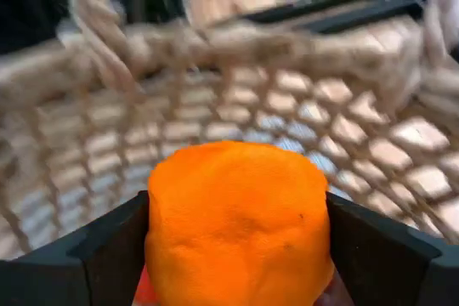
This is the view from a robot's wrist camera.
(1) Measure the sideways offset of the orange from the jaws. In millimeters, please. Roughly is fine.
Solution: The sideways correction needed to align the end effector with the orange is 3 mm to the left.
